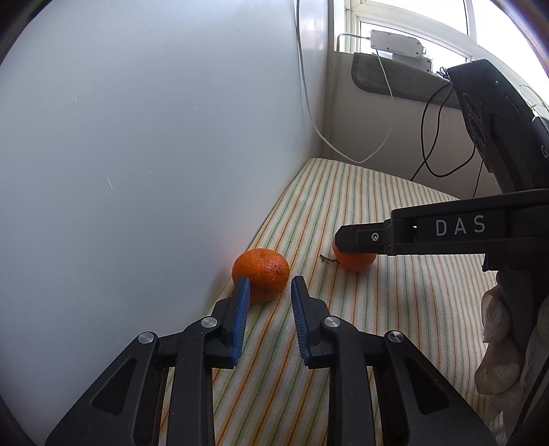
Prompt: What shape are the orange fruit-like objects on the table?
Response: Round, like balls

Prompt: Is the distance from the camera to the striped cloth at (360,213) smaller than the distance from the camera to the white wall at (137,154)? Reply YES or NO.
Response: NO

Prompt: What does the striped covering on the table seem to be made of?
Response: It seems to be made of fabric.

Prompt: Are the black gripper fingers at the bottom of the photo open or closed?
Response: Open

